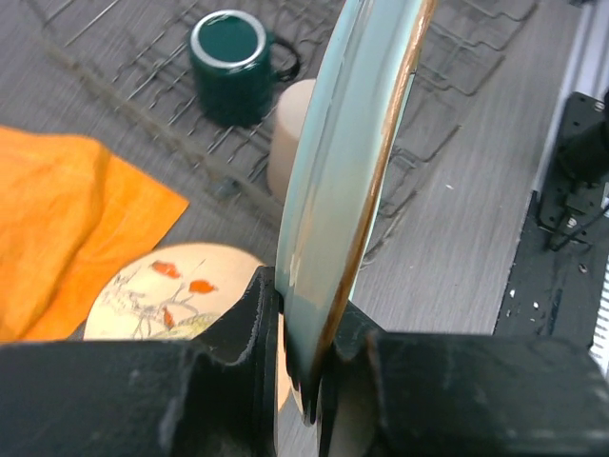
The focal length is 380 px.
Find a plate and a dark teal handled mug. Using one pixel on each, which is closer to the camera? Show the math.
Plate: at (366, 71), depth ≈ 6.8 cm
Dark teal handled mug: at (229, 43), depth ≈ 35.9 cm
Compare the depths: 6.8 < 35.9
Answer: plate
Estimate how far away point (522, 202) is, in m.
0.45
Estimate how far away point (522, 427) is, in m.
0.03
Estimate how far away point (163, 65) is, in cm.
45.1
